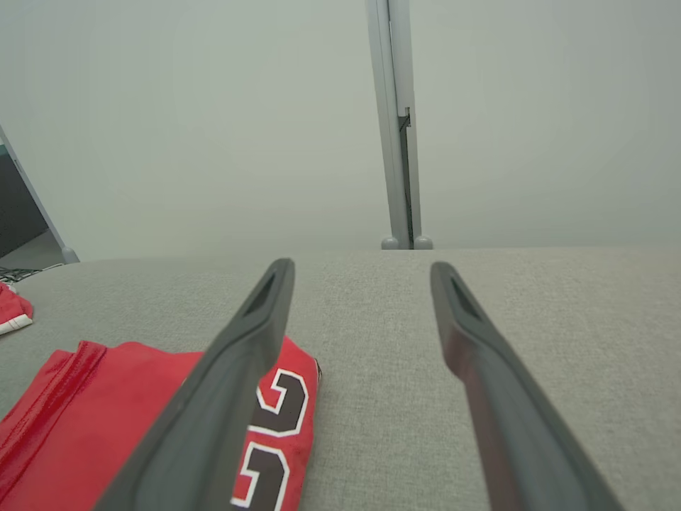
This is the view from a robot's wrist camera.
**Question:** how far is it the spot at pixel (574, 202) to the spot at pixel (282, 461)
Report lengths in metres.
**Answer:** 0.648 m

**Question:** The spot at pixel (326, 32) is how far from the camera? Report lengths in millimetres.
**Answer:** 585 mm

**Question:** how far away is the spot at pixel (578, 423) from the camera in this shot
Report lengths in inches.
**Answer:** 7.8 in

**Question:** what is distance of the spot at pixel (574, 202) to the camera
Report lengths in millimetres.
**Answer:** 595 mm

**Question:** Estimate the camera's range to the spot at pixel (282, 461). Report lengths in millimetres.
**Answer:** 186 mm

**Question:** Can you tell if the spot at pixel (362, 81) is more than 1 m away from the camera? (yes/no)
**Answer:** No

